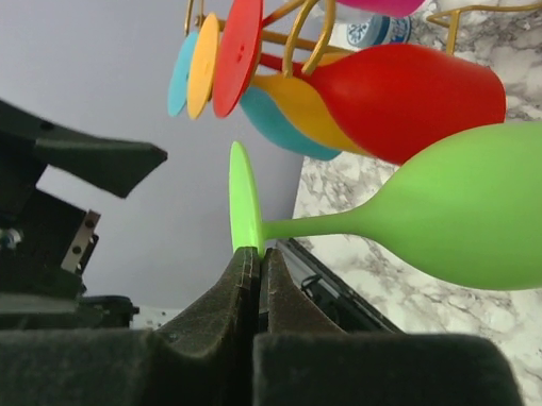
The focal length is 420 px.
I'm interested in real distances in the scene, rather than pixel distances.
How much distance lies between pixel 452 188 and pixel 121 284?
32.87 inches

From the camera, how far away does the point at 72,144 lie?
0.25m

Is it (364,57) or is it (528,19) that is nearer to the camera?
(364,57)

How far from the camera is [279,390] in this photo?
30mm

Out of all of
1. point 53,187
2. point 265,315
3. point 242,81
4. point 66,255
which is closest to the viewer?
point 265,315

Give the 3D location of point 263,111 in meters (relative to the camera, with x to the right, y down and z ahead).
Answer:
(-0.007, -0.085, 0.385)

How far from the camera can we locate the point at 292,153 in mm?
934

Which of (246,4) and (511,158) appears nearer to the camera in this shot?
(511,158)

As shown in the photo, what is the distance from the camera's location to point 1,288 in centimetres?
24.2

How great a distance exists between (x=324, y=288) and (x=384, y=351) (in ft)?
2.46

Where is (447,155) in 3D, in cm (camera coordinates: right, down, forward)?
(6.9, -1.9, 16.2)

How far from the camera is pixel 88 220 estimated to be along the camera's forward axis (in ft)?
0.94

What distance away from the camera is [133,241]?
862 mm

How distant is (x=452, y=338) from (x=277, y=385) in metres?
0.01

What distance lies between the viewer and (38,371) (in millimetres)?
32

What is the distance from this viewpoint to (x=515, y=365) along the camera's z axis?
1.369 feet

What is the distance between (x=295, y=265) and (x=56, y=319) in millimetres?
716
